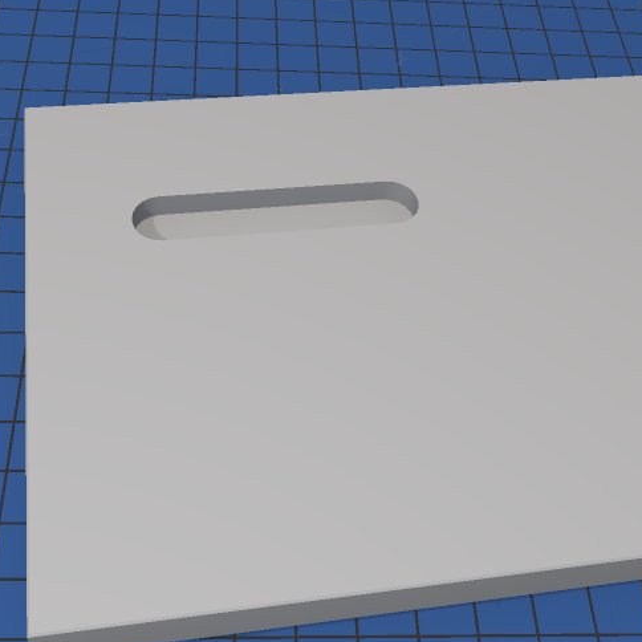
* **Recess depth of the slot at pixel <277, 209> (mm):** 7 millimeters
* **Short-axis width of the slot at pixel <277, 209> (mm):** 16 millimeters
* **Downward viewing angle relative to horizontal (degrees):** 53°
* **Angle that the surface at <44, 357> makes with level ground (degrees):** 0°
